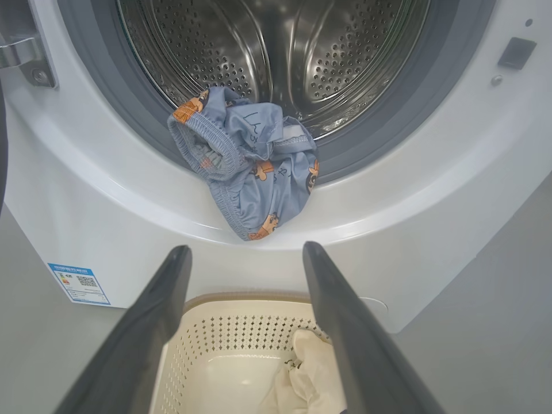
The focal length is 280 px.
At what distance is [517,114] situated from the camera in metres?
0.255

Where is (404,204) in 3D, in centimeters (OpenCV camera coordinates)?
(14.2, -0.2, 32.3)

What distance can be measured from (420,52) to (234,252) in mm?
289

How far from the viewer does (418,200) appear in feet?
1.038

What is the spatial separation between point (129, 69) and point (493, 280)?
0.769m

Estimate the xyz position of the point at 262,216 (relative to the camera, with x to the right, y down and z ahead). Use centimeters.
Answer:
(-1.5, 1.1, 29.8)

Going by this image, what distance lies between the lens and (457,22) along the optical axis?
0.212 metres

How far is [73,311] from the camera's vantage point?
461mm

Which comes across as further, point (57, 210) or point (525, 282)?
point (525, 282)

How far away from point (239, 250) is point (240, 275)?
52 mm

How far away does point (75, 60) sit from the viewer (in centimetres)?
21.8

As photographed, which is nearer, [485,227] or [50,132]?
[50,132]

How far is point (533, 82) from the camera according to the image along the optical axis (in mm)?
239

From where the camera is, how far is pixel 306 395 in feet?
1.219

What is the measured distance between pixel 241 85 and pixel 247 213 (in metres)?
0.332

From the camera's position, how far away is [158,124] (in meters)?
0.264
